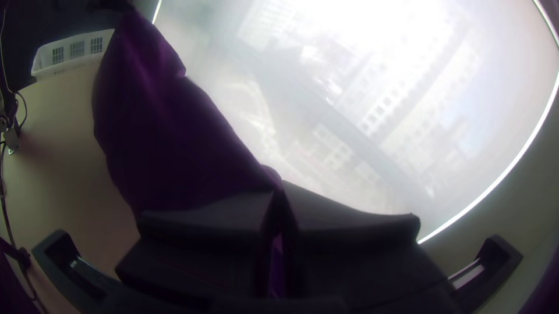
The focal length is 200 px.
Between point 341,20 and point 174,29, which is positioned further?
point 174,29

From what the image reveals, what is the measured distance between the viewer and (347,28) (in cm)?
54.5

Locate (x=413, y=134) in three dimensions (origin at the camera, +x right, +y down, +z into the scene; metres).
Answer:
(0.435, 0.004, 0.551)

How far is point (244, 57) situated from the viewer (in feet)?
2.433

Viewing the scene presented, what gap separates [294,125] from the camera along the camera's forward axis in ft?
2.440

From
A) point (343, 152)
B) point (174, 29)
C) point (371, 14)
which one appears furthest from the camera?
point (174, 29)

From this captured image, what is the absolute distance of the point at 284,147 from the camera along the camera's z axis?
0.790 metres

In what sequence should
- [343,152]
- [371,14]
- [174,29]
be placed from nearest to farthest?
1. [371,14]
2. [343,152]
3. [174,29]

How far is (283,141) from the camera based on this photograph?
785mm

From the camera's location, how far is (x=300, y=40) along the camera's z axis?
2.062 ft

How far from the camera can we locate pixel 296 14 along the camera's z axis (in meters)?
0.599

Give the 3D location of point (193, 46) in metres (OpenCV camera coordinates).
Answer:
(-0.420, -0.425, 0.844)

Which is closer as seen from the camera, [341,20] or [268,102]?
[341,20]

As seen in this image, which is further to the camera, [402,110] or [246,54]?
[246,54]

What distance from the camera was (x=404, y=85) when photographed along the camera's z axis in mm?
522

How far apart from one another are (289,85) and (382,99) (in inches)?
12.85

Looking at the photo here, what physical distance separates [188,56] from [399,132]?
38.64 inches

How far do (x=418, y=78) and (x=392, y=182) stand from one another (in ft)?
1.231

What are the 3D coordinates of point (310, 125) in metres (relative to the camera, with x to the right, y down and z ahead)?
(0.110, -0.027, 0.714)

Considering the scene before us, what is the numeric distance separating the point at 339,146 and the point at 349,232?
67.9 cm

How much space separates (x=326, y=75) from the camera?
24.77 inches

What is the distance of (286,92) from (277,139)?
0.629 ft

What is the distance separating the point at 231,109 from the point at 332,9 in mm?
576
